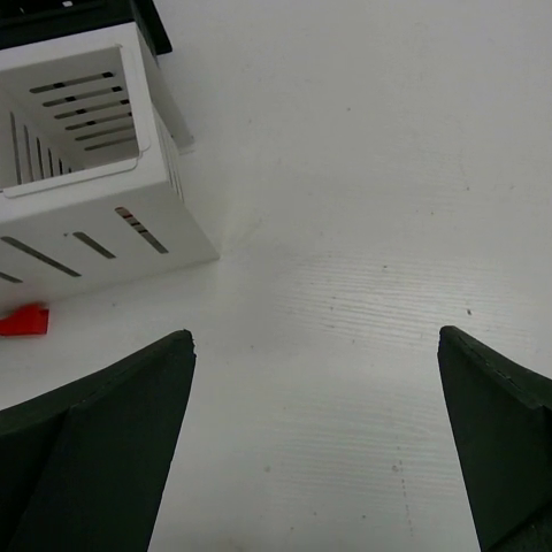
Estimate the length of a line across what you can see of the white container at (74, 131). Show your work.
Actual size: about 16.3 cm
Edge pixels: (37, 43), (90, 289)
Size in the image = sqrt((90 - 37)^2 + (289 - 43)^2) = 252 px
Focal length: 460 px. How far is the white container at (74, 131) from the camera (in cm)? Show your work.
Depth = focal length * actual size / size in the image = 460 * 16.3 / 252 = 29.8 cm
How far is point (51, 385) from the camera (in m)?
0.329
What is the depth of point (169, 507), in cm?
30.8
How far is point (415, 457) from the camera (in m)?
0.320
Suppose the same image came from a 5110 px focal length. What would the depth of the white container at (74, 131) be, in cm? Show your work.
Depth = focal length * actual size / size in the image = 5110 * 16.3 / 252 = 330.5 cm
